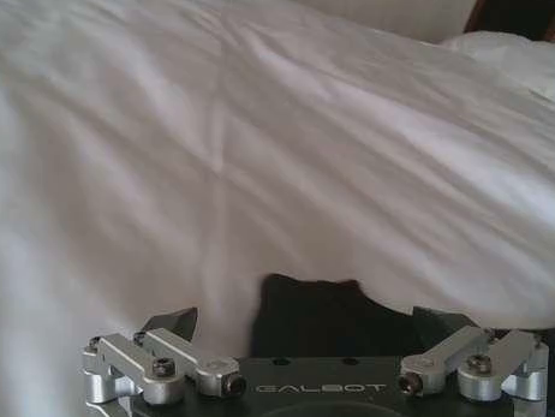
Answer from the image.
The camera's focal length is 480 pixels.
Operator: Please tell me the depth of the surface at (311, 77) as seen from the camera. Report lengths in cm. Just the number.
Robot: 61.5
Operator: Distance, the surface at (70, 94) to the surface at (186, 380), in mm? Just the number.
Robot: 352
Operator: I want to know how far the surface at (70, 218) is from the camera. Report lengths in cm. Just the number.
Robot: 26.4
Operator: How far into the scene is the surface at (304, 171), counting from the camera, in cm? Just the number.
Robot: 39.2
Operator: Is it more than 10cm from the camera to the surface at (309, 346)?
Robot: yep
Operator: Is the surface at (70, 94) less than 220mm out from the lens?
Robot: nope
